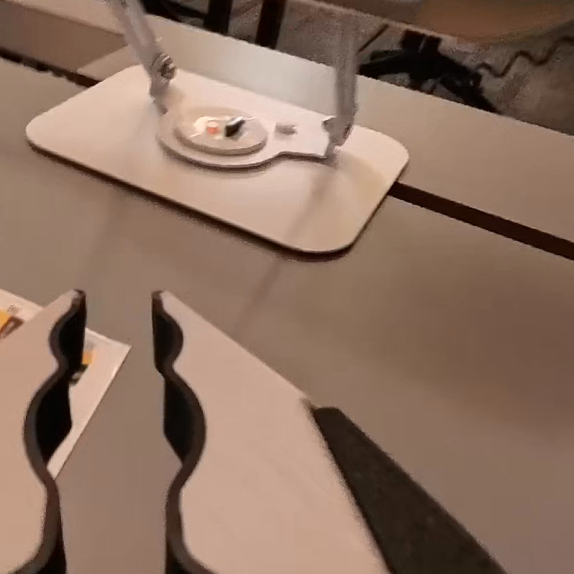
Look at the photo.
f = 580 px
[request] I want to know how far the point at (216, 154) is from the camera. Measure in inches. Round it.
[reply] 15
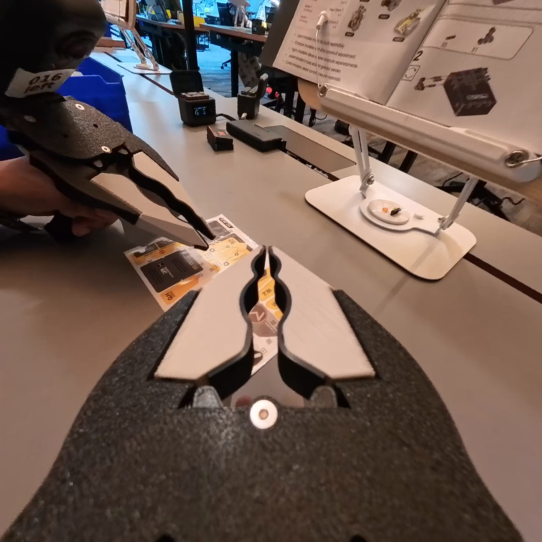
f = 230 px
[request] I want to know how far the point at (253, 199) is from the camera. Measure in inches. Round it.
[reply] 14
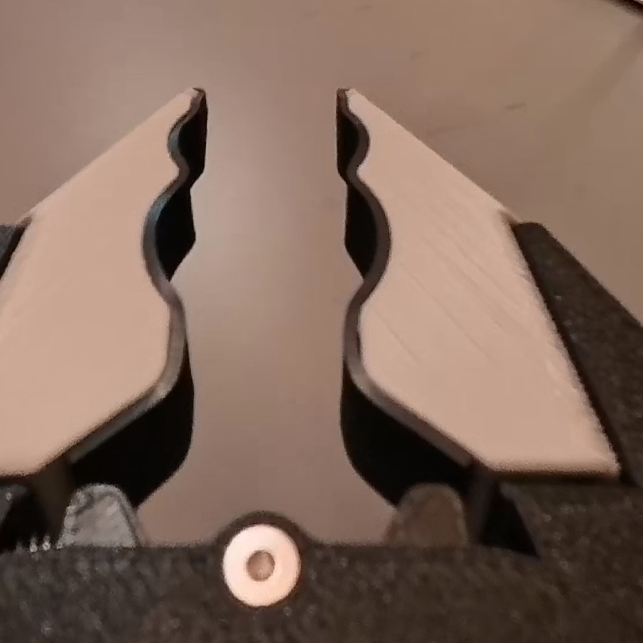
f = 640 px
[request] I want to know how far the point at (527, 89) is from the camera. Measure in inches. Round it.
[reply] 11
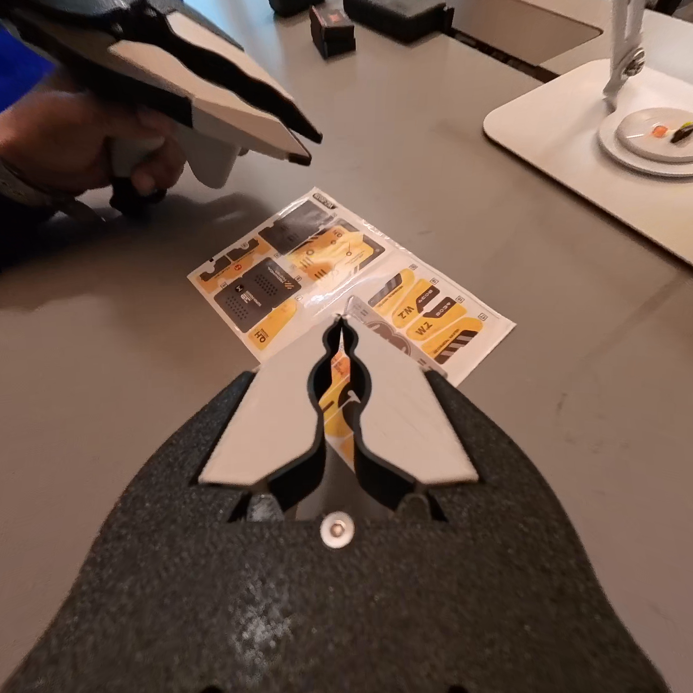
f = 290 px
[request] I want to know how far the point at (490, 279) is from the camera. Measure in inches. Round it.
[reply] 8
